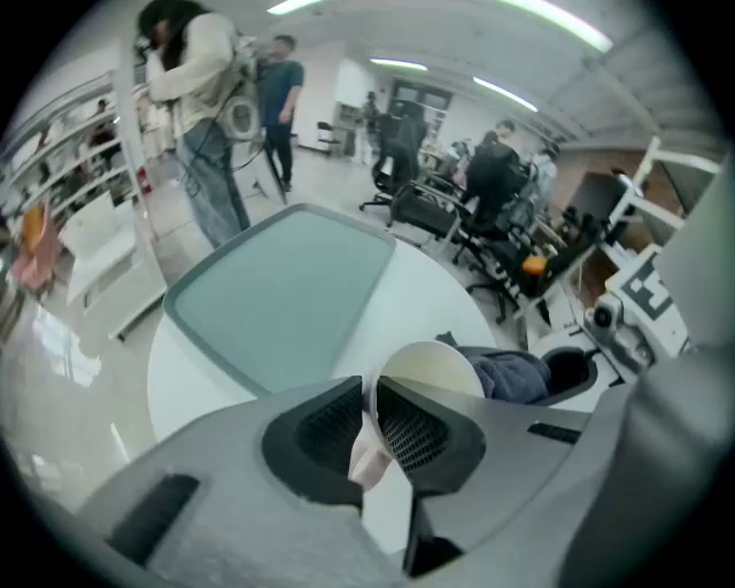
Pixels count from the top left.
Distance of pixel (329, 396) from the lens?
Around 7.9 cm.
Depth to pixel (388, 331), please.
Around 22.4 cm.
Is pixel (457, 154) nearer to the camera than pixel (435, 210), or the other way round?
Pixel (435, 210).
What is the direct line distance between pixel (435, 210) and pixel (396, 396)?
Around 123.4 cm.
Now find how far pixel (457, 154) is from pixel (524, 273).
Around 202.0 cm.
